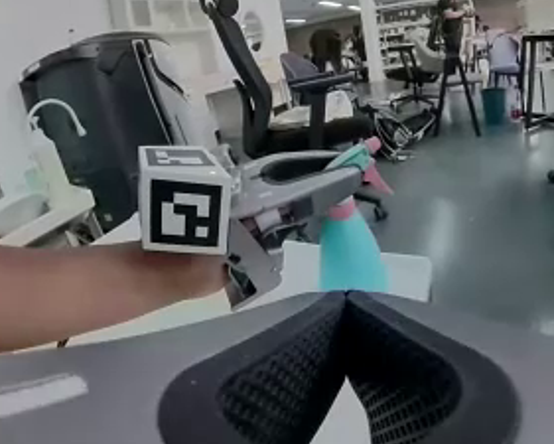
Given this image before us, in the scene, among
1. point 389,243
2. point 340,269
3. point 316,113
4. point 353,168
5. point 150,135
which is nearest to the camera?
point 353,168

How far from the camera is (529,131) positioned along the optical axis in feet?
5.561

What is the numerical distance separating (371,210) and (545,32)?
71.60 inches

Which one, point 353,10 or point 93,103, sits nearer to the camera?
point 93,103

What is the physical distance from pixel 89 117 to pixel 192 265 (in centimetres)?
138.7

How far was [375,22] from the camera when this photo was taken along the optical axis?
15.787 feet

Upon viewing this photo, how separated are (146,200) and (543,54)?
7.513 m

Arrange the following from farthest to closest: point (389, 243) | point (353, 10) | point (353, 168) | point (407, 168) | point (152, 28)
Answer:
1. point (353, 10)
2. point (152, 28)
3. point (407, 168)
4. point (389, 243)
5. point (353, 168)

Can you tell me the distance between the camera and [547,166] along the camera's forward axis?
4.160ft

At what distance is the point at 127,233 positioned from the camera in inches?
30.06

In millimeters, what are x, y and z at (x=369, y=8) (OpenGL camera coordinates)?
(1693, 4160, -4672)

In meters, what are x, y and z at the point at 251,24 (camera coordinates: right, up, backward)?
(-0.483, 2.718, -3.660)

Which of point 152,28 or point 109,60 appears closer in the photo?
point 109,60

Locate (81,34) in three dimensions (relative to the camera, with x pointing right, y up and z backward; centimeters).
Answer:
(-175.4, 143.5, -209.1)

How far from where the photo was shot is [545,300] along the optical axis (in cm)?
72.9

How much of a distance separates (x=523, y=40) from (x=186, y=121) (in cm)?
240.0

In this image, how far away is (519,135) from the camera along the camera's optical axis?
169.7cm

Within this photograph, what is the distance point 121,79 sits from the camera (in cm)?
128.9

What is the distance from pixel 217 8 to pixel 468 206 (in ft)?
4.773

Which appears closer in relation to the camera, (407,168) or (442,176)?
(442,176)

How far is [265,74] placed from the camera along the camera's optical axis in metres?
3.611

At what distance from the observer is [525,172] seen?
1.307 meters

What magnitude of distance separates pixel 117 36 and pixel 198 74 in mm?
1947
